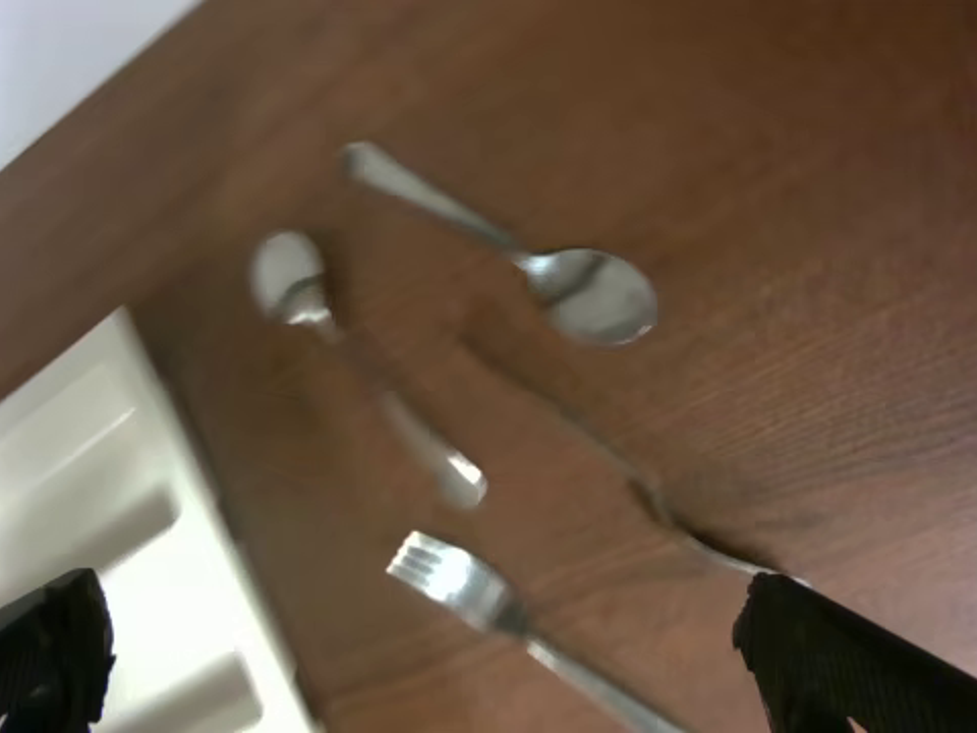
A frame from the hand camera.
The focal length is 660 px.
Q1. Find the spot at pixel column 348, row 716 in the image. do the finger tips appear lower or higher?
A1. Higher.

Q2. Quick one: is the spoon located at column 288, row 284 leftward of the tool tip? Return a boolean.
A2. True

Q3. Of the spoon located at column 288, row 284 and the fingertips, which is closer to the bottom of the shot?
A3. The fingertips.

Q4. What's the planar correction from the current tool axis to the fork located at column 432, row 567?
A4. Right 0.3 cm, down 15.7 cm.

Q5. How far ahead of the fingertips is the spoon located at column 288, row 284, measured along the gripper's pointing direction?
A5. Around 27.3 cm.

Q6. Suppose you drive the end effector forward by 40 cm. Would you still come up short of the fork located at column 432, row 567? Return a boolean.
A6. False

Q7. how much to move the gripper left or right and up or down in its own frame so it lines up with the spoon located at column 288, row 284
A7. Left 7.6 cm, down 3.9 cm.

